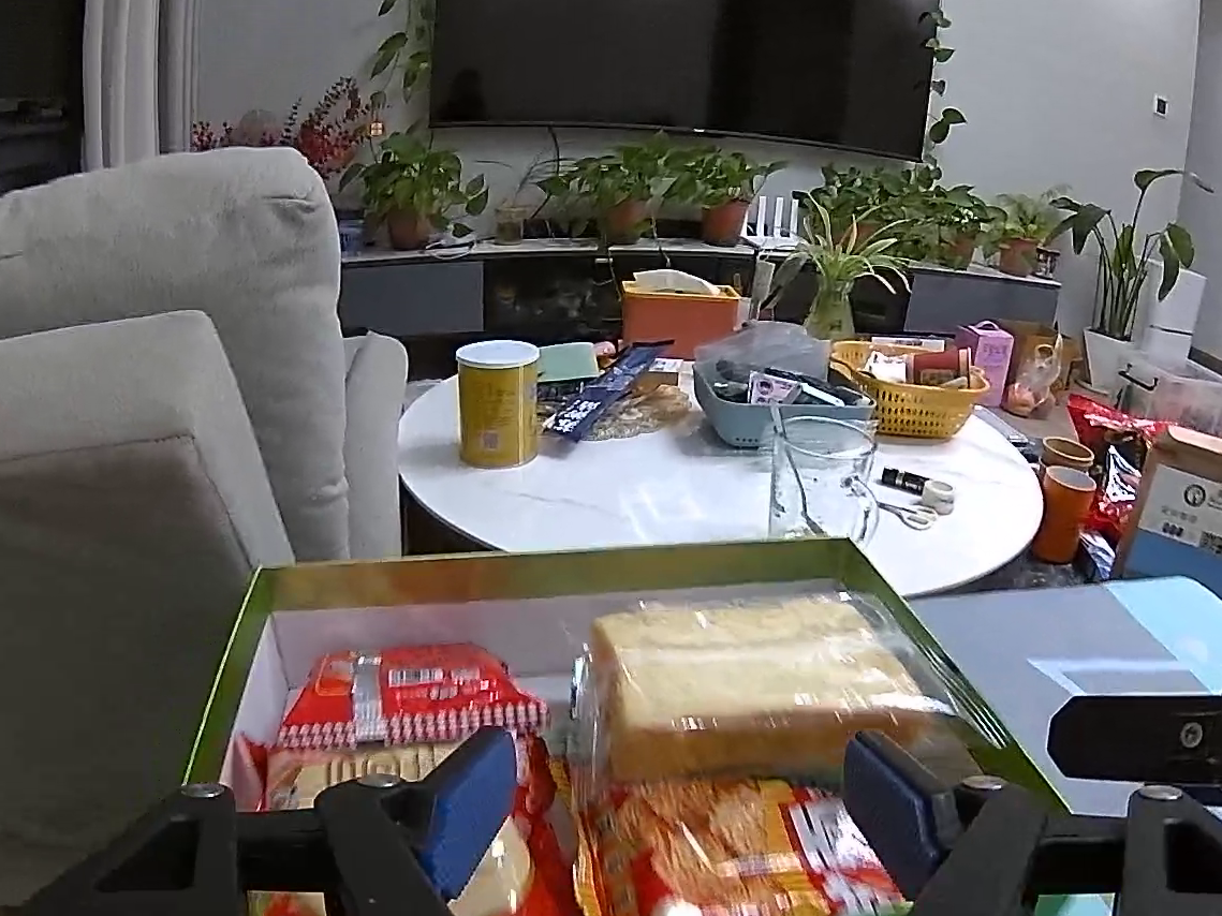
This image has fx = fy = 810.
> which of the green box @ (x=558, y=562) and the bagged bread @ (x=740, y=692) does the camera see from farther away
the green box
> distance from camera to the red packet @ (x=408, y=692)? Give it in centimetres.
I'd say 26.4 cm.
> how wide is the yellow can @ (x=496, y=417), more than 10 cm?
no
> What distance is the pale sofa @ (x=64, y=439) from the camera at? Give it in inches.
It's about 9.4 in away.
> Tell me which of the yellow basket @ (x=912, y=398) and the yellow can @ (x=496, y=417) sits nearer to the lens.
It looks like the yellow can is nearer.
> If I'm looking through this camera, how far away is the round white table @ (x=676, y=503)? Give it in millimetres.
Roughly 751 mm.
